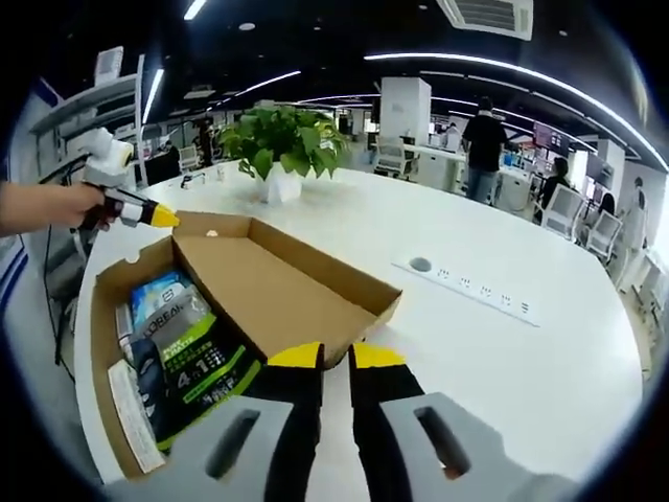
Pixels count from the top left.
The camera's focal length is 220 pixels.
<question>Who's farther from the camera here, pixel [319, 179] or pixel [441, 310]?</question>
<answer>It's pixel [319, 179].</answer>
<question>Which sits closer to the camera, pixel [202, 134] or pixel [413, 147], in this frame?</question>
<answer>Pixel [413, 147], it seems.</answer>
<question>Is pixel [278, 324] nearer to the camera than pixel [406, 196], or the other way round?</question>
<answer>Pixel [278, 324] is the nearer one.</answer>
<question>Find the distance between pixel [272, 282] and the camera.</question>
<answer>25.7 centimetres or so.</answer>
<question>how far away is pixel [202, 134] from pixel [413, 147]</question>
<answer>My estimate is 532.0 centimetres.</answer>
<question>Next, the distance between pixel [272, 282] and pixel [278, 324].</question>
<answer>Around 8.9 centimetres, point to point.</answer>
